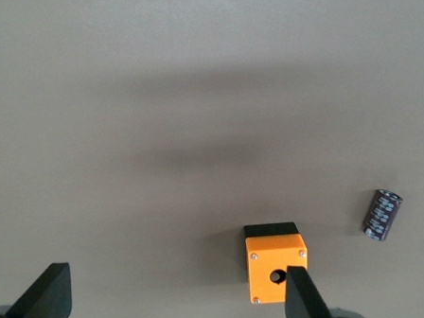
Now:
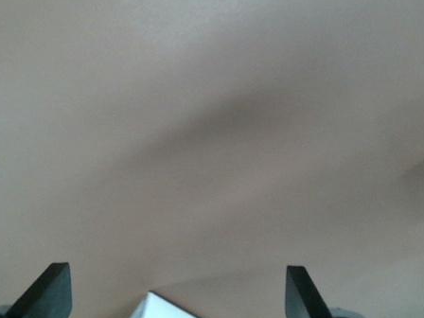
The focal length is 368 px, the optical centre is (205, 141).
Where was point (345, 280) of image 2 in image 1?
[124, 314]
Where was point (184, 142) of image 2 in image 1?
[9, 127]
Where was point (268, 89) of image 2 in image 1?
[106, 111]
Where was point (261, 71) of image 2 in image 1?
[105, 92]
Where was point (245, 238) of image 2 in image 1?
[41, 241]
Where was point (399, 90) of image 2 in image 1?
[223, 161]
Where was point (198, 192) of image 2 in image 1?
[8, 181]
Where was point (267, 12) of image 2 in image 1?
[127, 42]
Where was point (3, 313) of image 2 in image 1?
on the gripper
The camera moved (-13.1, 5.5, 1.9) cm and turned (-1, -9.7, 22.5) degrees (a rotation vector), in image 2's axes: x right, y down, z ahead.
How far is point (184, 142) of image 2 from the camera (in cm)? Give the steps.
Match in image 1: (9, 127)
Lens distortion: small
Without the rotation = (9, 127) rotated by (1, 9.7, -22.5) degrees = (89, 181)
Parallax in x = 89 − 184 = -95 px
Pixels from centre = 89 − 205 = -116 px
Depth = (focal length × move right − pixels from centre × move ahead) / parallax = (368 × (-13.1) − (-116) × 1.9) / (-95) = (-4820.8 − (-220.4)) / (-95) = -4600.4 / (-95) = 48.4 cm
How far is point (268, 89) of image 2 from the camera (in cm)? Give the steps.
Match in image 1: (106, 111)
Lens distortion: small
Without the rotation = (106, 111) rotated by (1, 9.7, -22.5) degrees = (164, 133)
Parallax in x = 164 − 268 = -104 px
Pixels from centre = 164 − 205 = -41 px
Depth = (focal length × move right − pixels from centre × move ahead) / parallax = (368 × (-13.1) − (-41) × 1.9) / (-104) = (-4820.8 − (-77.9)) / (-104) = -4742.9 / (-104) = 45.6 cm
